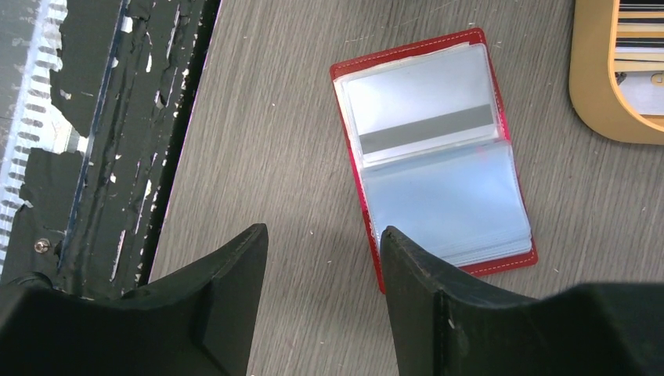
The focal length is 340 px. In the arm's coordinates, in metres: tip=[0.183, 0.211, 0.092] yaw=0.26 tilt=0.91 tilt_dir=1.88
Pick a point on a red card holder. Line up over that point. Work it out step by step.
Red card holder: pixel (471, 37)
Spot straight below the gripper: (330, 222)
Gap right in the image: about 0.093 m
Gap up in the image: about 0.121 m
Image right, in the arm's axes = (cos(yaw), sin(yaw)) = (cos(0.26), sin(0.26)) = (0.966, 0.257)
Image up, in the arm's axes = (-sin(yaw), cos(yaw)) = (-0.257, 0.966)
Move = gap right * image right + gap up * image up = 0.093 * (0.966, 0.257) + 0.121 * (-0.257, 0.966) = (0.059, 0.141) m
Goal = tip + move = (0.183, 0.211) + (0.059, 0.141) = (0.242, 0.352) m
Length of the move = sqrt(0.059^2 + 0.141^2) = 0.153 m
Lined up before moving (within 0.02 m)? 0.153 >= 0.02, so no
